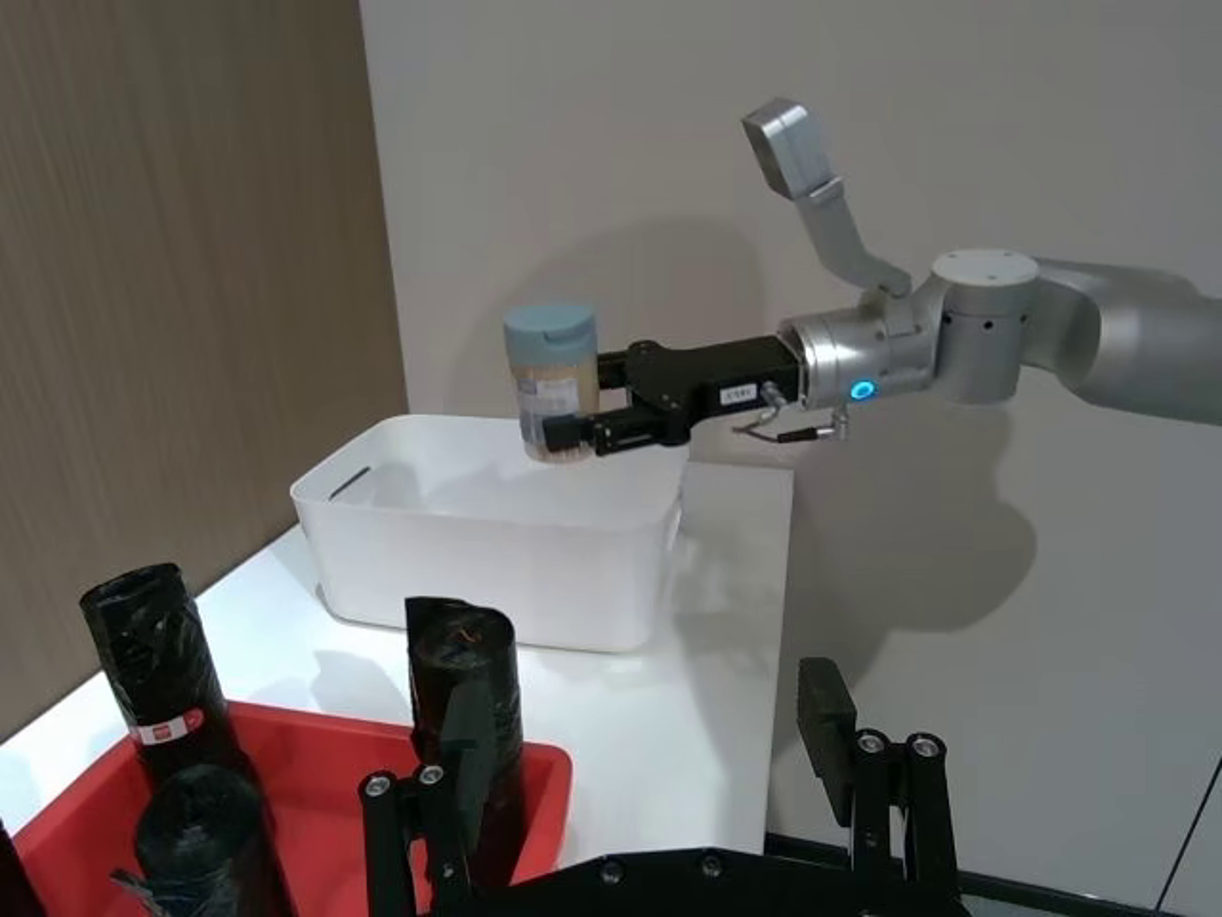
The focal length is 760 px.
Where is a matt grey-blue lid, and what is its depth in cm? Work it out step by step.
Location: (545, 335)
Endpoints: (504, 336), (594, 332)
Span in the image = √((594 − 504)² + (336 − 332)²) = 90 px
True span ≈ 4.7 cm
Distance from the camera = focal length × true span ÷ span in the image = 760 × 4.7 ÷ 90 = 39.7 cm
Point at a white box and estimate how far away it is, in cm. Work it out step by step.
Location: (461, 545)
Endpoints: (297, 505), (668, 549)
Span in the image = √((668 − 297)² + (549 − 505)²) = 374 px
True span ≈ 28.1 cm
Distance from the camera = focal length × true span ÷ span in the image = 760 × 28.1 ÷ 374 = 57.1 cm
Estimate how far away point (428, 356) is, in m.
0.94
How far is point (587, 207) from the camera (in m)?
0.82
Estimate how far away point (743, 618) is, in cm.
62.2
